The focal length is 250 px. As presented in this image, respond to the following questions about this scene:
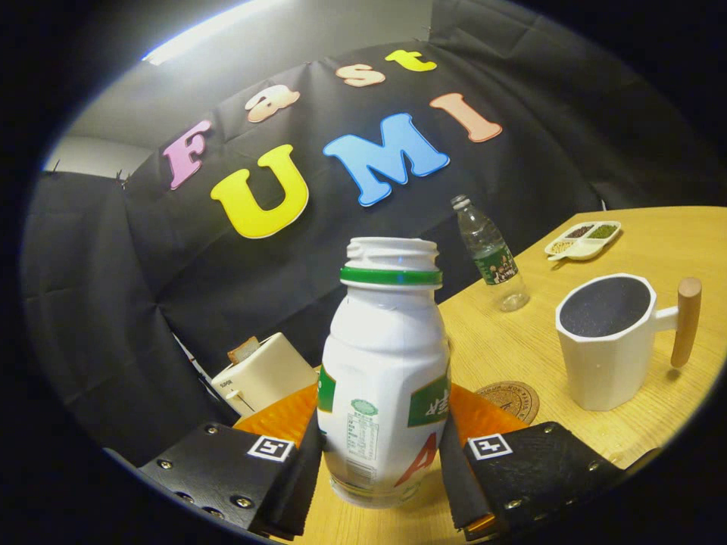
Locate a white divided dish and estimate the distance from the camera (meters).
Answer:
(585,239), 0.395 meters

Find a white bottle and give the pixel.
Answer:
[385,379]

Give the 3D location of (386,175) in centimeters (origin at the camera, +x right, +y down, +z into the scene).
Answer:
(6.7, -35.2, 73.1)

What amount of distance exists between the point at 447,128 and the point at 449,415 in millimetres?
924

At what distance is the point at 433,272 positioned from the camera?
92 millimetres

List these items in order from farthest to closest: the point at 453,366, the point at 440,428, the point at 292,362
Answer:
1. the point at 292,362
2. the point at 453,366
3. the point at 440,428

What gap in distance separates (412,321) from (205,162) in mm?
1090

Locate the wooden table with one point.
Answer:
(651, 250)

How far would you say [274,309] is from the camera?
757 millimetres

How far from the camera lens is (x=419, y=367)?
81 millimetres

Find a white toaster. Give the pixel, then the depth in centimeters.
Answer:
[264,372], 37.3 centimeters

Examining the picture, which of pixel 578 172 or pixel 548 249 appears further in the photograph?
pixel 578 172

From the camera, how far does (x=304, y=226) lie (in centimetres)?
75.3

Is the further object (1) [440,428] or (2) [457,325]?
(2) [457,325]

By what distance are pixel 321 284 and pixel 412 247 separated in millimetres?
679

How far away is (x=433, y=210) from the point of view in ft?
2.38

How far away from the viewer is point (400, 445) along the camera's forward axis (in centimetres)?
7.7

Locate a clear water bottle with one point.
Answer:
[492,254]

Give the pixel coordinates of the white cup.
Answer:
[609,344]

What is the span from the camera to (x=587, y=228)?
46.0 centimetres

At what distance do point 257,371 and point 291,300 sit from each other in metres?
0.40

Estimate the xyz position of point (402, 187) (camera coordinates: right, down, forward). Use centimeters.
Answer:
(11.7, -30.7, 73.0)

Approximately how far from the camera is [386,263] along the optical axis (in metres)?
0.09
